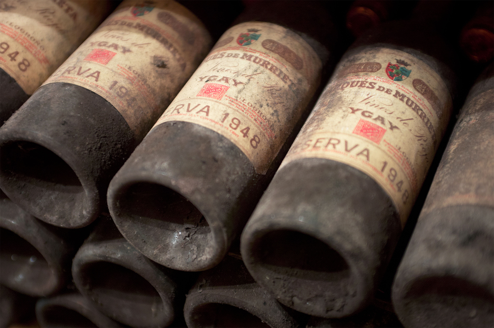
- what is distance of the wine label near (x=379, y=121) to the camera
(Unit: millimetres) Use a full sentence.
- The distance between the lens and the wine label near (x=379, y=121) is 268 millimetres.
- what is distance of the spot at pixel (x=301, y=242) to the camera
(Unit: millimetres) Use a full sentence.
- The distance between the lens and the spot at pixel (x=301, y=242) is 278 millimetres.
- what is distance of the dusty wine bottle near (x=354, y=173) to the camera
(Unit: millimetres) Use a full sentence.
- The distance between the lens and the dusty wine bottle near (x=354, y=173) is 250 millimetres.
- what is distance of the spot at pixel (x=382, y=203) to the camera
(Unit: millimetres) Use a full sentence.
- The distance between the lens and the spot at pixel (x=382, y=203) is 250 millimetres.
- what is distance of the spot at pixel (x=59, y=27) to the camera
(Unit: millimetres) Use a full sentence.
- The distance between the lens and the spot at pixel (x=59, y=27) is 352 millimetres.
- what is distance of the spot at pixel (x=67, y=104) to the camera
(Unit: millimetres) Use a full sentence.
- The distance between the lens and the spot at pixel (x=67, y=104) is 293 millimetres.
